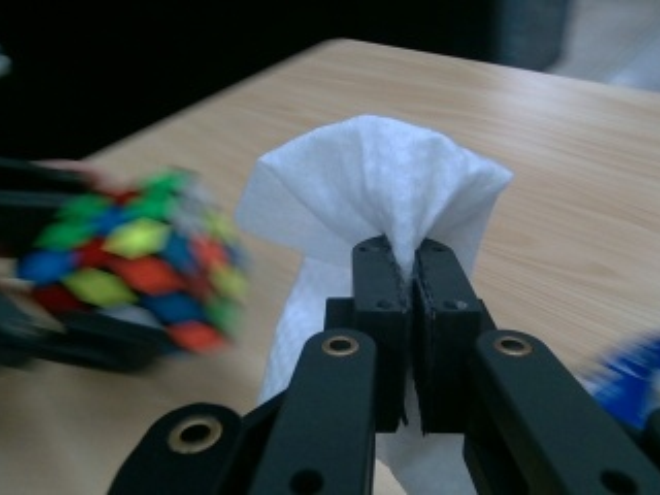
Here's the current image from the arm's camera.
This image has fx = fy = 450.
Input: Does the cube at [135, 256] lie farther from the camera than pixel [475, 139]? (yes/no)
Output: No.
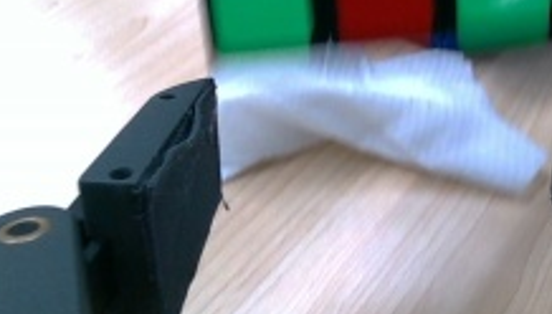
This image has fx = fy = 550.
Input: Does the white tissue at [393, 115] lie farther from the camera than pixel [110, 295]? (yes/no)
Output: Yes.
